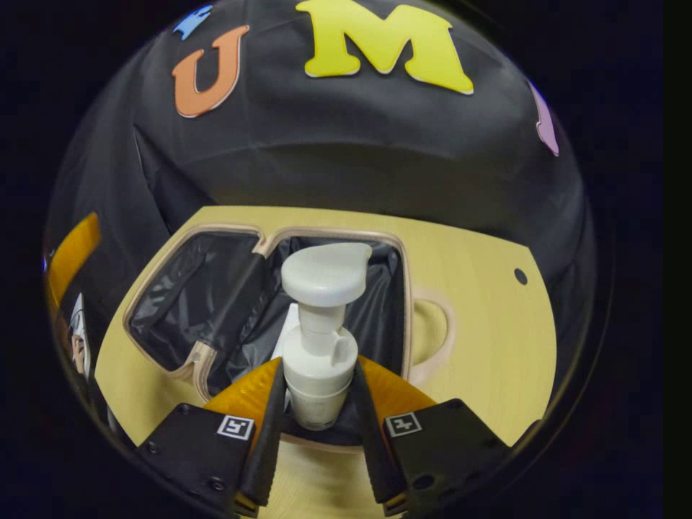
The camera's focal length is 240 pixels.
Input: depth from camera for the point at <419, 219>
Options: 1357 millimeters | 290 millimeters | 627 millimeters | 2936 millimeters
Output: 627 millimeters
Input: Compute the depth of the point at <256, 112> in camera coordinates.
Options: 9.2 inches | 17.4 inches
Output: 17.4 inches
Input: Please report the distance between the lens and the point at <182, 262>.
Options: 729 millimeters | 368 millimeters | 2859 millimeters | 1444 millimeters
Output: 368 millimeters
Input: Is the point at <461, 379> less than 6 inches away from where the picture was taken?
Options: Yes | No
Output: No
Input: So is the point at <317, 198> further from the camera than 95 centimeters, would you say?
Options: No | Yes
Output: No
